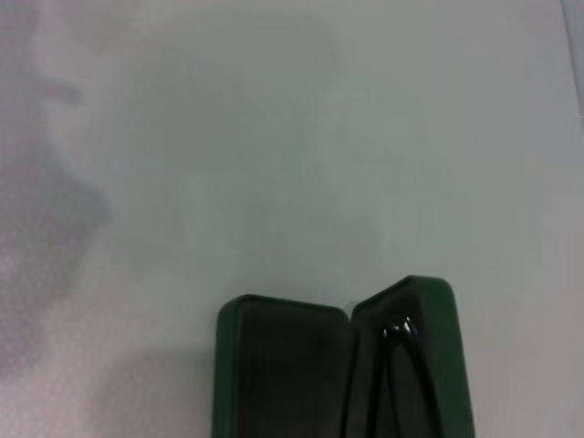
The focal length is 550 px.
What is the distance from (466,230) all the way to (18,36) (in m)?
0.260

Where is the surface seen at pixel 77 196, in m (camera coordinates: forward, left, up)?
(0.211, 0.084, 0.009)

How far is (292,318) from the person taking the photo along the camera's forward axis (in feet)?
0.765

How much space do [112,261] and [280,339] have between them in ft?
0.241

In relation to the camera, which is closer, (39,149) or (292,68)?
(39,149)

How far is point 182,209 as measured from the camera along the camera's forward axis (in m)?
0.233

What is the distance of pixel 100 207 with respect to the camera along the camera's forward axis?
0.215 m

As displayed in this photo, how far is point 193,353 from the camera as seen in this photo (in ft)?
0.723

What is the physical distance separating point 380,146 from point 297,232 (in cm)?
8.7

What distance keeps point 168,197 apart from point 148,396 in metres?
0.079

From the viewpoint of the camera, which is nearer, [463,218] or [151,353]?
[151,353]

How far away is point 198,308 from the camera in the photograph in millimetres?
226

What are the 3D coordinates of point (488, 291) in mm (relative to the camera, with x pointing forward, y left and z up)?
(338, -116, -43)

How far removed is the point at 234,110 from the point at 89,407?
14.4cm

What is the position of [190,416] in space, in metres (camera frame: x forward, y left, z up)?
(0.212, 0.041, -0.075)

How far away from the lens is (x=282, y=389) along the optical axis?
220mm

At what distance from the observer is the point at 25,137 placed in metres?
0.206

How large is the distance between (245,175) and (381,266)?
0.293ft

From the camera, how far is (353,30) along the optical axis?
0.339 meters

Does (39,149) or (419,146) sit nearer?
(39,149)

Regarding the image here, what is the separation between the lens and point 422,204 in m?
0.325
